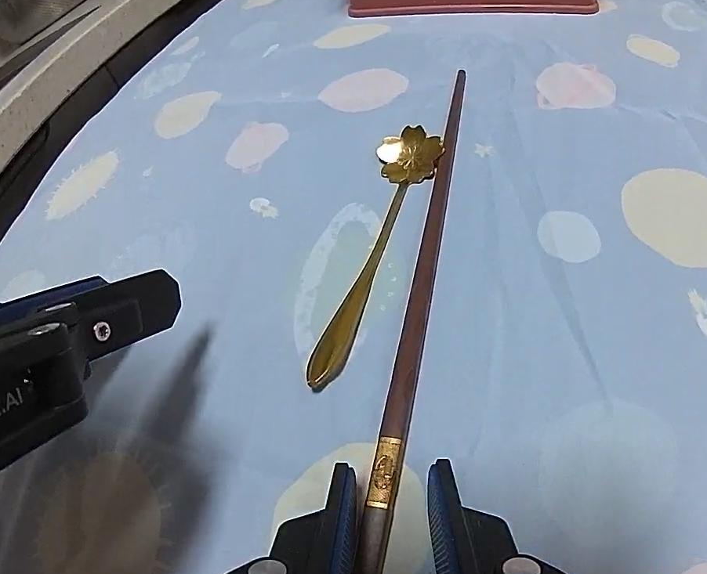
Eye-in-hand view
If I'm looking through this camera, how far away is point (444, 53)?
25.9 centimeters

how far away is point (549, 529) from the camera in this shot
10.5 centimeters

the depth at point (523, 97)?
21.6 centimeters

